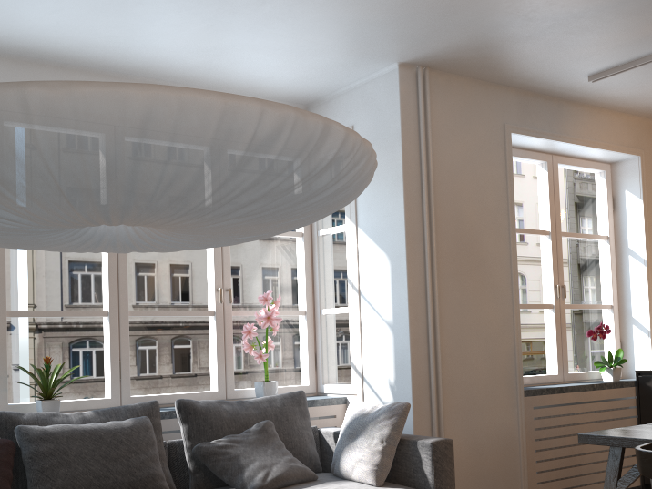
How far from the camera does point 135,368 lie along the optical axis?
52.4 meters

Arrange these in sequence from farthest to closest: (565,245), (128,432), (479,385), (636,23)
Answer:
(565,245) → (479,385) → (636,23) → (128,432)

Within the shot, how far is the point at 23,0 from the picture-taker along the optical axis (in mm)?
3821

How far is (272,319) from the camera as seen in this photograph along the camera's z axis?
194 inches

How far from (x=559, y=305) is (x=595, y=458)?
43.4 inches

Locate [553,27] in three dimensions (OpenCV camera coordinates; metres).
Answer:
(1.21, -1.15, 4.43)

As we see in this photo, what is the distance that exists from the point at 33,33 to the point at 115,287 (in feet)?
4.68

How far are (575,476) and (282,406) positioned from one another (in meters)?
2.27

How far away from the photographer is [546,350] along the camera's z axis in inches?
1076

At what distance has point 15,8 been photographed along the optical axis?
390 centimetres

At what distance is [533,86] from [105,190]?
13.8ft

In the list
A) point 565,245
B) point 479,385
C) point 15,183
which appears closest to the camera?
point 15,183

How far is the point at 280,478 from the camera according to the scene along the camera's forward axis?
12.7ft

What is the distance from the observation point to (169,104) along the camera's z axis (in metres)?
1.60

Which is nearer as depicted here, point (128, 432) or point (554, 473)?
point (128, 432)

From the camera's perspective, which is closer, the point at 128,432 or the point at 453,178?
the point at 128,432

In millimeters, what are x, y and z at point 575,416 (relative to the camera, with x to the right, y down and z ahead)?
(1694, 1166, 5420)

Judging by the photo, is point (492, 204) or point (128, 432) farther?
point (492, 204)

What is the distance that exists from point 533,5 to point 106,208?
9.74ft

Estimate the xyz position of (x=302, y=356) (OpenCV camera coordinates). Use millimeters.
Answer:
(-973, 4698, 33502)

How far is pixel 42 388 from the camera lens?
4.13m

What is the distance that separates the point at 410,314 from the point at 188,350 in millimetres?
49728

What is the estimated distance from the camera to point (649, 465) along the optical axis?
3.17m
